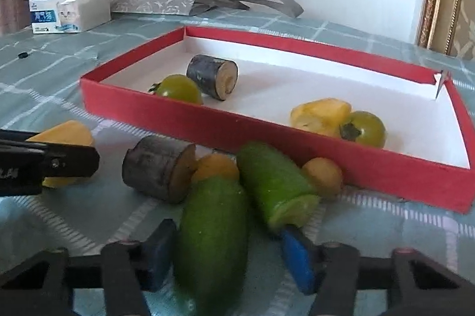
In the camera's image, would moving the green fruit seen at column 284, row 196 straight to the left head it toward the green tomato seen at column 364, row 128?
no

Viewing this image upside down (turned, not mirrored), which side of the green fruit seen at column 284, row 196 is the green tomato seen at column 364, row 128 on, right or left?
left

